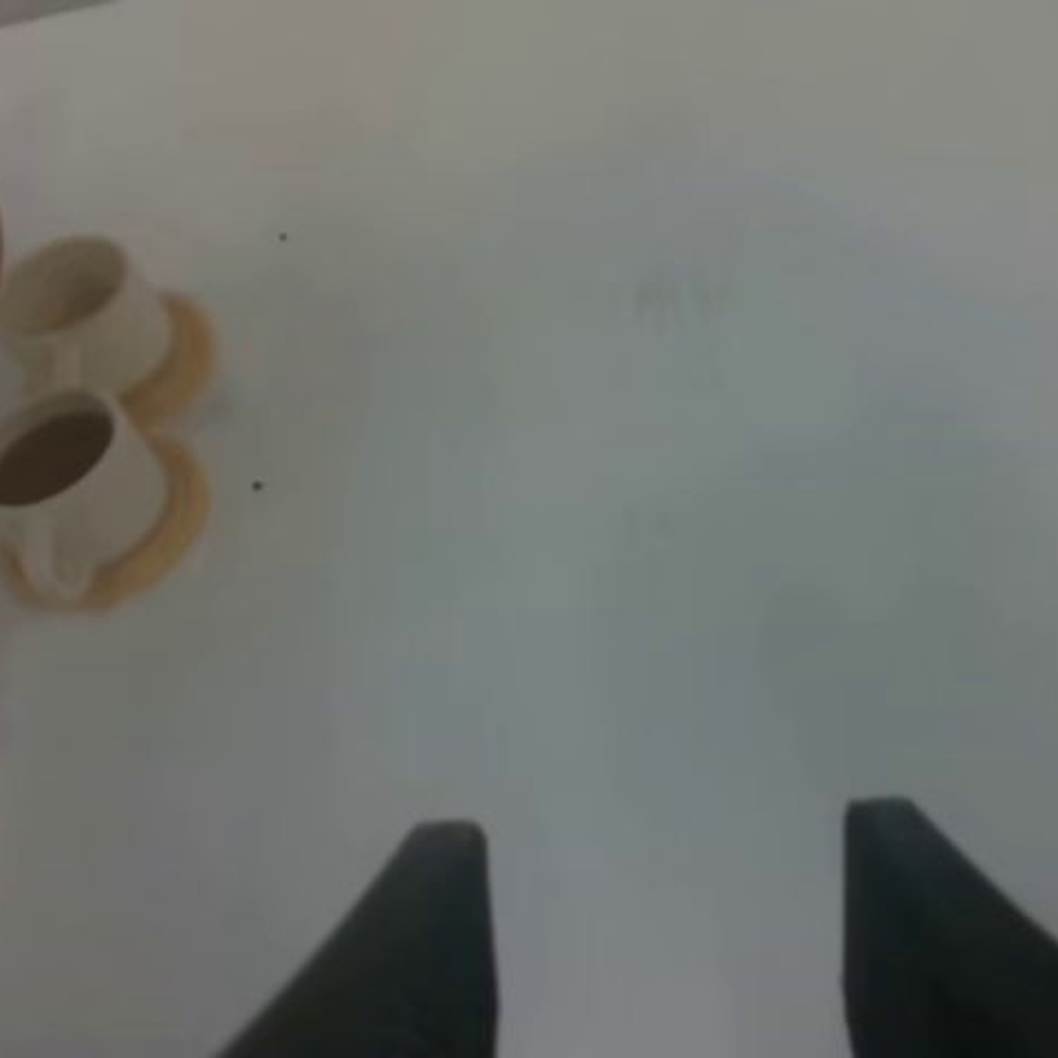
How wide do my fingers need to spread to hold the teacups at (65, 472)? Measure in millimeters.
57 millimeters.
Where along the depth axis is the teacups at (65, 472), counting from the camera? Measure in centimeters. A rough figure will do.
48 centimeters.
